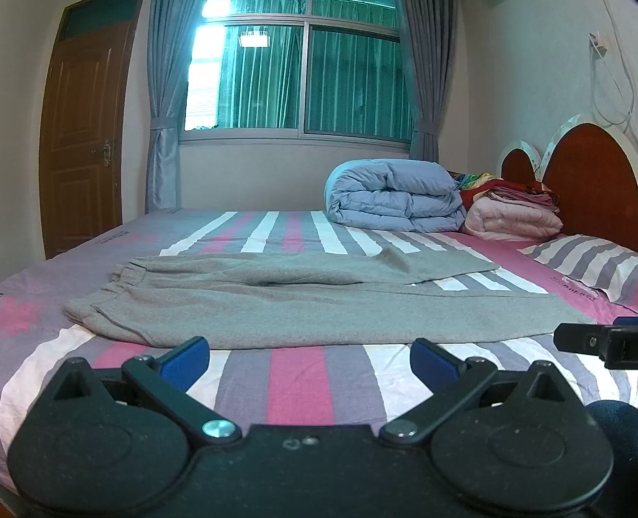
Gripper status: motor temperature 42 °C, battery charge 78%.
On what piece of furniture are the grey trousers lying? On the bed.
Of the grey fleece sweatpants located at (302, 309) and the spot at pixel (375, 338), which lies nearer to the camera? The spot at pixel (375, 338)
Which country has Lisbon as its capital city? Lisbon is the capital city of Portugal.
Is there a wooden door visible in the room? Yes, a brown wooden door is visible on the left.
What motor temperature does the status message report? The reported motor temperature is 42 °C.
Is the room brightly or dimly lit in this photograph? The room is brightly lit.
